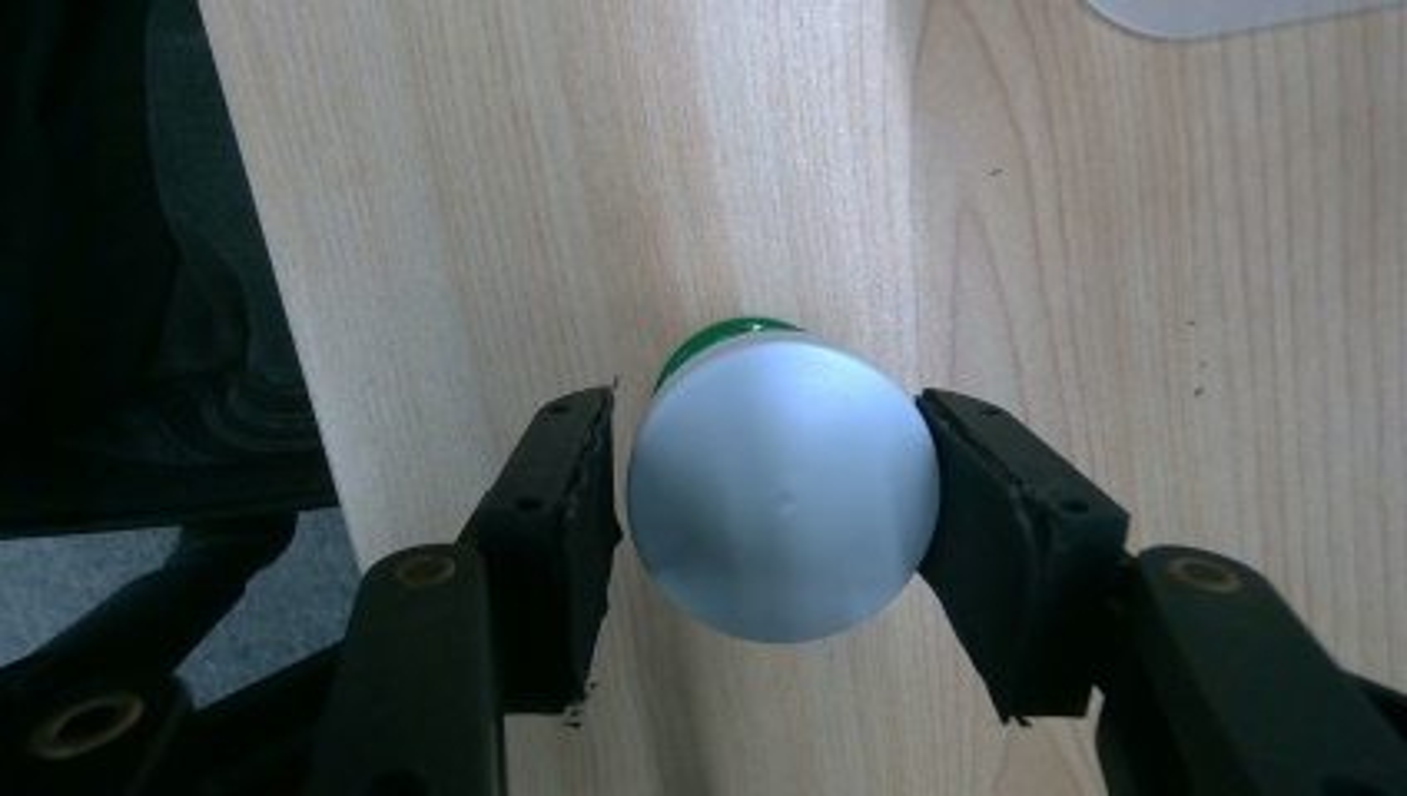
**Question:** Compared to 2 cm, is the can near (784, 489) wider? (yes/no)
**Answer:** yes

